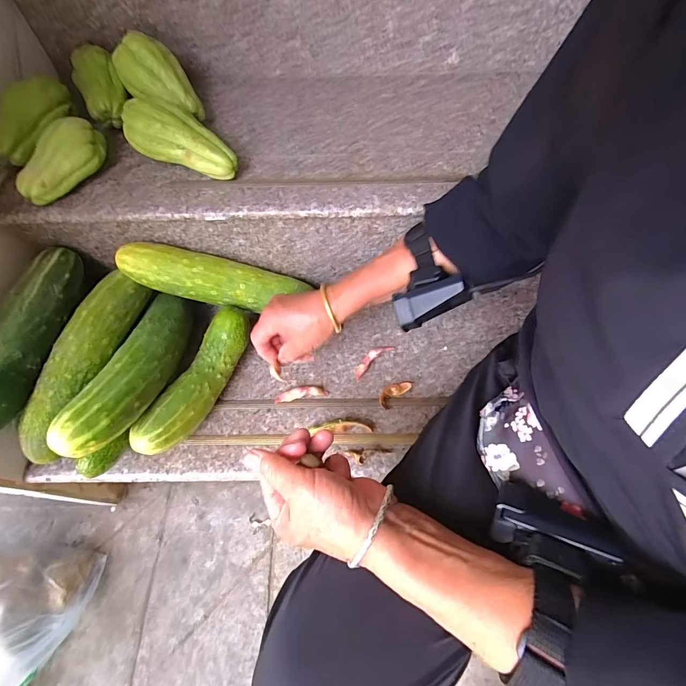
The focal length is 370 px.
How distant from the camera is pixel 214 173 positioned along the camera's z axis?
422mm

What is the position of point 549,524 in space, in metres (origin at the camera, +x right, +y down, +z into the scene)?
(0.135, 0.118, 0.241)

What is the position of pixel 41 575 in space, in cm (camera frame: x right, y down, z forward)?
(-45.2, 34.9, 55.4)

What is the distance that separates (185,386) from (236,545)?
0.34 meters

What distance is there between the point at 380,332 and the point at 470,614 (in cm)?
37.8

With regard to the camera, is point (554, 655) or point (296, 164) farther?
point (296, 164)

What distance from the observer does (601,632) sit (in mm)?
193

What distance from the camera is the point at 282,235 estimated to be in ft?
1.54

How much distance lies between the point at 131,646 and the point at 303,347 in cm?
56.1

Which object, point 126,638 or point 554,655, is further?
point 126,638

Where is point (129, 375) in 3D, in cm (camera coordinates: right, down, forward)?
(-23.5, 3.6, 40.8)

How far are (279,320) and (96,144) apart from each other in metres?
0.29

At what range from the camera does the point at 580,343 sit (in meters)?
0.19

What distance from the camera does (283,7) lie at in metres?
0.48

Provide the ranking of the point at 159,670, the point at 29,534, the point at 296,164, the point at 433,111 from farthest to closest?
the point at 29,534 → the point at 159,670 → the point at 433,111 → the point at 296,164

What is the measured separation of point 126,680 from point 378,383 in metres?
0.58

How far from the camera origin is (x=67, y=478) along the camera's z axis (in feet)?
1.54

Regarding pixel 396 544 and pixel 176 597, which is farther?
pixel 176 597

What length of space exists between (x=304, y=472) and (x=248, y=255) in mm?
333

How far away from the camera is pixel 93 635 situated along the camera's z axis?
1.875 ft

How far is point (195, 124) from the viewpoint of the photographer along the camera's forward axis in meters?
0.42

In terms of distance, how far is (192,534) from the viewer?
63.9cm

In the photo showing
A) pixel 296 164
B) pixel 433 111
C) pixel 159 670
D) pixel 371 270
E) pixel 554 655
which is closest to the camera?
pixel 554 655
